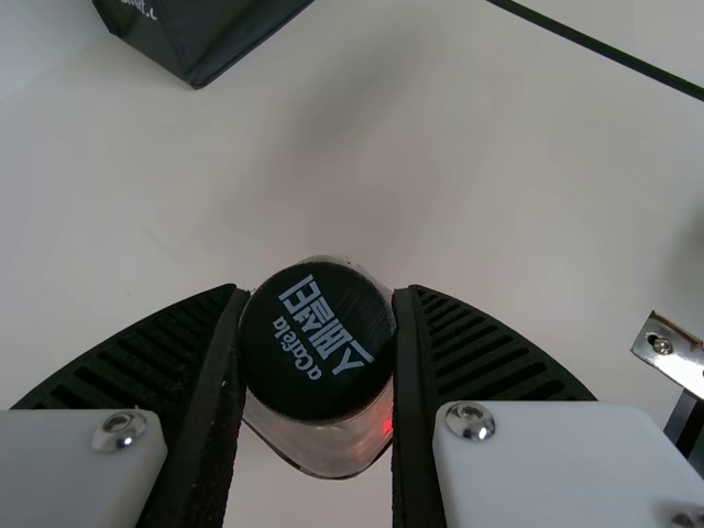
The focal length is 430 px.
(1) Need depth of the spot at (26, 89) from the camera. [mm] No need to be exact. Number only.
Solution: 406
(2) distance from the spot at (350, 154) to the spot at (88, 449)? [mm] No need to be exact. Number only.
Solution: 331
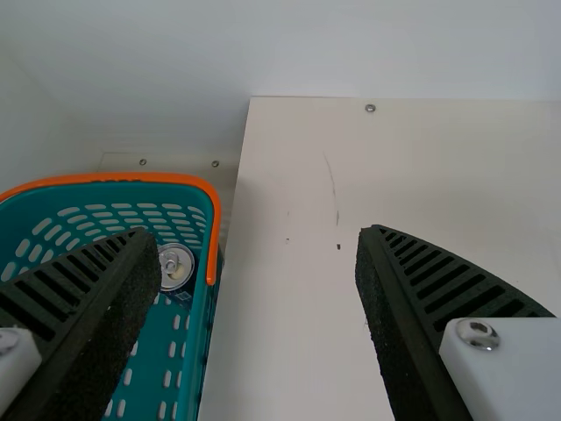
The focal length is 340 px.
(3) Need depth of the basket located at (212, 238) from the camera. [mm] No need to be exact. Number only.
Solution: 323
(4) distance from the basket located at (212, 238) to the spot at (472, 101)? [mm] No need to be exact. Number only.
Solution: 392
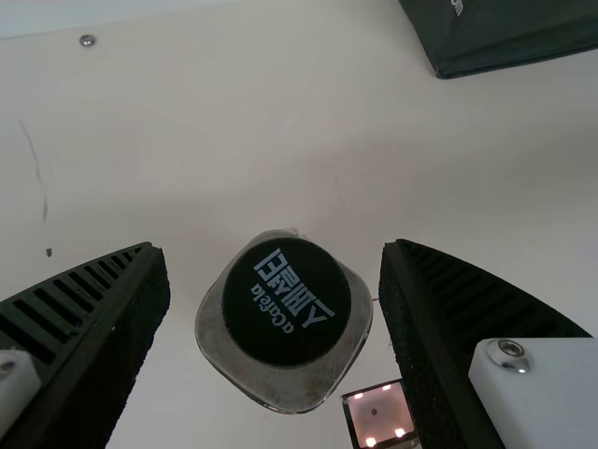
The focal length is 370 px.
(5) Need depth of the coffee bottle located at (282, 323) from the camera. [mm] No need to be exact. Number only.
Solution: 104
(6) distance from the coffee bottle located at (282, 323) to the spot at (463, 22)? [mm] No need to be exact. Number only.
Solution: 313
